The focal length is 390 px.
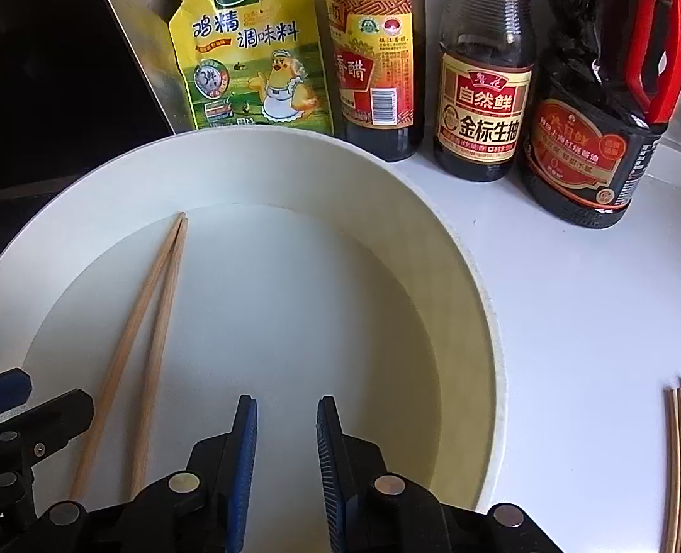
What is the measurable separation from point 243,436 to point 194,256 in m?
0.159

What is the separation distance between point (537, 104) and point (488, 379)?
204 millimetres

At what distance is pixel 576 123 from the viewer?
196 millimetres

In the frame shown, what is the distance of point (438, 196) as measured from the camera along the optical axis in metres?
0.274

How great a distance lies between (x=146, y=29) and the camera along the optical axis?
9.03 inches

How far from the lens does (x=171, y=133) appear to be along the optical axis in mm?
289

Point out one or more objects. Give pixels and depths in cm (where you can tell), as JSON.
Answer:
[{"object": "white counter", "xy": [598, 302], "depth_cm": 21.6}, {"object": "vinegar bottle", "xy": [375, 38], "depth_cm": 20.5}, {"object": "dark jug", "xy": [605, 94]}, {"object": "yellow pouch", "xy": [248, 40], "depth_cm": 26.7}, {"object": "soy bottle", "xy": [484, 76], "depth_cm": 20.4}]

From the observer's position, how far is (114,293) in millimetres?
218

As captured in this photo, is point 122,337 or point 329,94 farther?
point 329,94

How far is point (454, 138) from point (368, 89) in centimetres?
6.9

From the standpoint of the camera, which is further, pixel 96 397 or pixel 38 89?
pixel 38 89

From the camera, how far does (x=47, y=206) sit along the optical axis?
19.4cm

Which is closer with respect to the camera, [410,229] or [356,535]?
[356,535]

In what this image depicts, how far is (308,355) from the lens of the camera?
0.186 metres

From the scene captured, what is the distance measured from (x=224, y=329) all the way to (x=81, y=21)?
25.2cm

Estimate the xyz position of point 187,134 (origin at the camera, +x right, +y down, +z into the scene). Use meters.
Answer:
(-0.088, -0.087, 0.208)

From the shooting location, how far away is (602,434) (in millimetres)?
171

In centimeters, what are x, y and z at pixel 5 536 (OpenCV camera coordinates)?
(-8.1, 6.3, 5.1)
